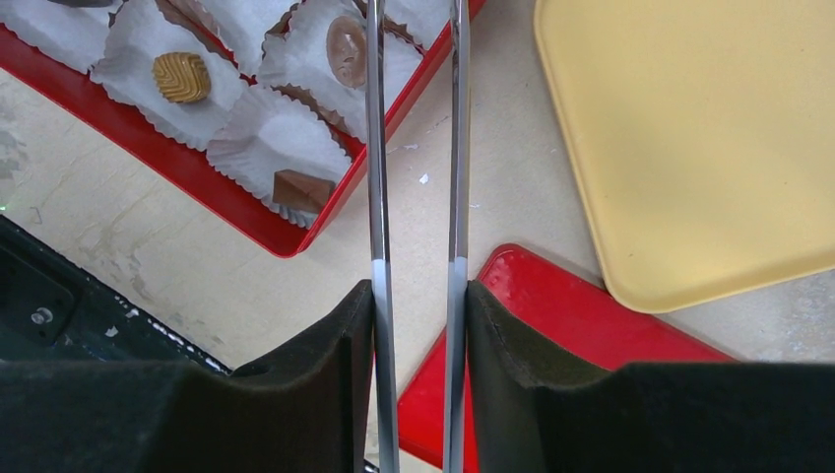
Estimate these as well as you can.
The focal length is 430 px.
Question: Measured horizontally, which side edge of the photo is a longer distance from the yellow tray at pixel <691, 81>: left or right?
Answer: Left.

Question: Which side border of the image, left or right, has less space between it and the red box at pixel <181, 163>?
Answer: Left.

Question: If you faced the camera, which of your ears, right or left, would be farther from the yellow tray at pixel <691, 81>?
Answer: Right.

